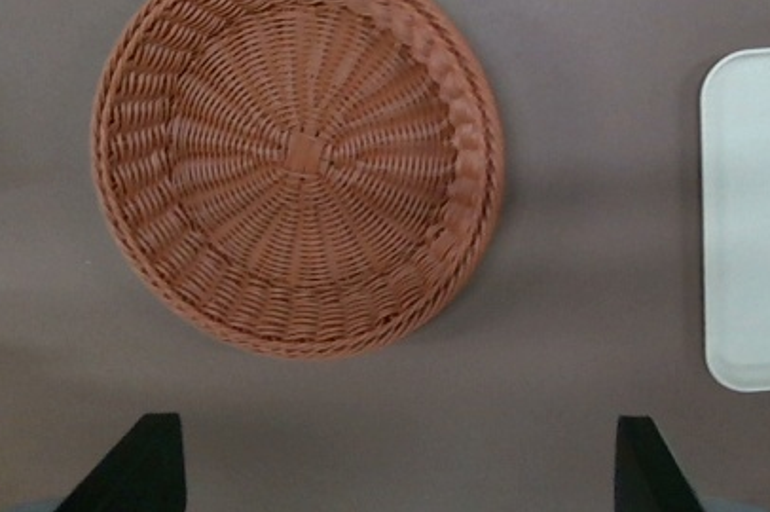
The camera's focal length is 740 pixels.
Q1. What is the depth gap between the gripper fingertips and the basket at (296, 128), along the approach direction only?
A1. Looks like 15.6 inches.

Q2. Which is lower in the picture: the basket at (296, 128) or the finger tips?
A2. The finger tips are lower in the picture.

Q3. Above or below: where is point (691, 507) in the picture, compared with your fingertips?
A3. In the picture, point (691, 507) is below the fingertips.

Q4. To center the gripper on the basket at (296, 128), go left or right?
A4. Looks like left.

